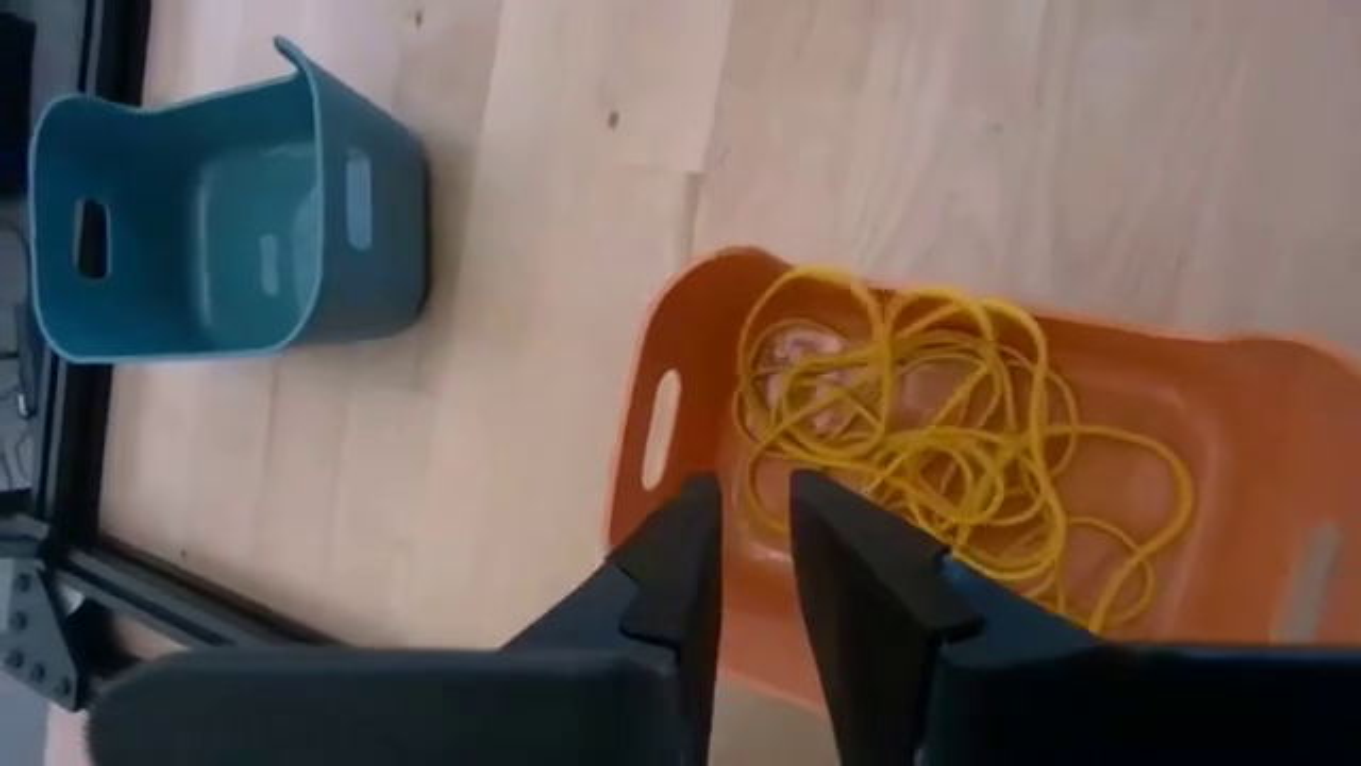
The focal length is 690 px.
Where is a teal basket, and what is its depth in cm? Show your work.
Location: (228, 203)
Edge pixels: (217, 93), (239, 354)
Size in the image = sqrt((239 - 217)^2 + (354 - 93)^2) = 262 px
Real size: about 10.8 cm
Distance = focal length * real size / size in the image = 690 * 10.8 / 262 = 28.4 cm
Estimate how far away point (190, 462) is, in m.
0.32
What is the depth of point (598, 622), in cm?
6.1
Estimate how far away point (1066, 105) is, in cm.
19.5
